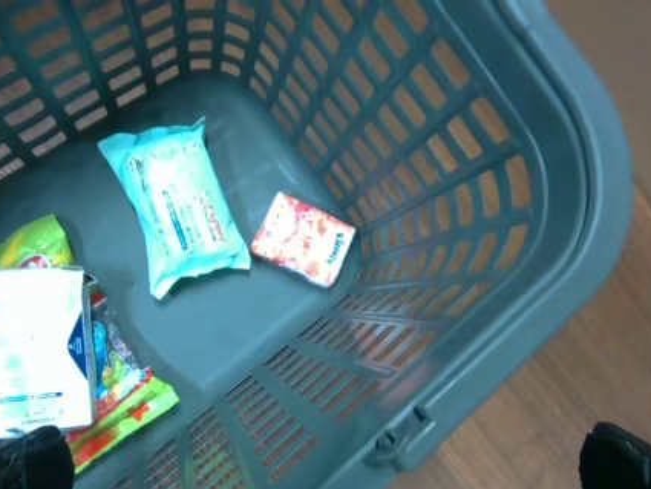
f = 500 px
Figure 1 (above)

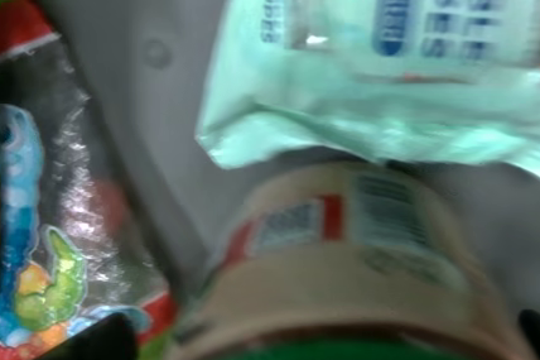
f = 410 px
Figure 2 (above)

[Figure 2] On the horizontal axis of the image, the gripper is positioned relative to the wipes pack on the left.
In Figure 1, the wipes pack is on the left.
